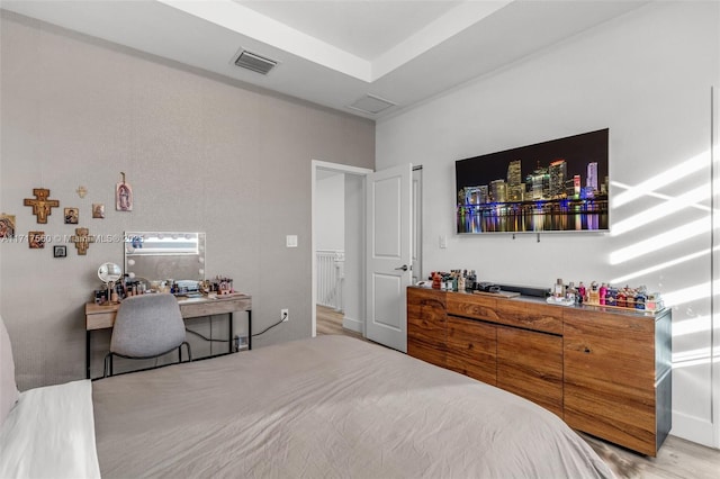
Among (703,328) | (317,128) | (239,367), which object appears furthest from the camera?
(317,128)

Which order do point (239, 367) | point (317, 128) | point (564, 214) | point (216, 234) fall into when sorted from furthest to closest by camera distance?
point (317, 128) → point (216, 234) → point (564, 214) → point (239, 367)

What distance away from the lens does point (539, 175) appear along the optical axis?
2.75m

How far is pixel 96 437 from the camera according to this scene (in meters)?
1.02

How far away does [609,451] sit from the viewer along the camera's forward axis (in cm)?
202

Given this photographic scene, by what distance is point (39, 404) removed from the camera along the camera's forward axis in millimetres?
1218

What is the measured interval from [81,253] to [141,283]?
0.45 meters

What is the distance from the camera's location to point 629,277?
2371 millimetres

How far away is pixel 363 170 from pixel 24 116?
3.04 m

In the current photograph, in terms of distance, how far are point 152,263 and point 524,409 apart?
2.86m

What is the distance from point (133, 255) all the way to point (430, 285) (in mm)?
2577

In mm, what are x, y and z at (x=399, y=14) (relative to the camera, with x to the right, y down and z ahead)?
(308, -1737, 2686)

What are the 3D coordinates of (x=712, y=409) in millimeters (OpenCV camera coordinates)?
(2072, 1001, 2049)

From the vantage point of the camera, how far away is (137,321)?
232 cm

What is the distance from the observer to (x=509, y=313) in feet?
8.33

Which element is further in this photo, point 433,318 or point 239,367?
point 433,318

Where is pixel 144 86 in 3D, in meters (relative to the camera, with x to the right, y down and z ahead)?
(-1.77, -1.26, 2.86)

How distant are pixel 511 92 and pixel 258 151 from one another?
2406 mm

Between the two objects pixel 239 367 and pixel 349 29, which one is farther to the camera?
pixel 349 29

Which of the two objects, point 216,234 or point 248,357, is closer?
point 248,357

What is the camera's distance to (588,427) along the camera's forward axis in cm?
213

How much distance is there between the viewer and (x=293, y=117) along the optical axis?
12.2 feet

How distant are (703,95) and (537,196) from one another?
108 centimetres
